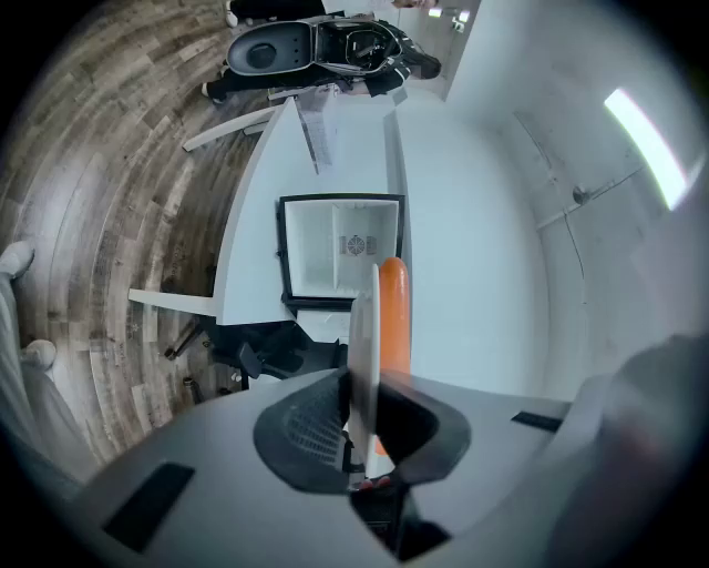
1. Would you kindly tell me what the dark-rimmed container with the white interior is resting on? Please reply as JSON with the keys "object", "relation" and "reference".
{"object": "dark-rimmed container", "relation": "on", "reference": "white table"}
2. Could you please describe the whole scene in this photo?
A gripper seen from its own camera is holding a pale, thin object and an orange, elongated object above a white table. A dark-rimmed container with a white interior sits on the table, and the floor is wood-patterned. Parts of people can be seen around the edges, and a bright light shines on the right.
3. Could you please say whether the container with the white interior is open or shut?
The container is open.
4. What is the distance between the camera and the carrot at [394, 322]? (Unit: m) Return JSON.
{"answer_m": 0.115}
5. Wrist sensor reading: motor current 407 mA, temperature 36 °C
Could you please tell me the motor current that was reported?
407 mA
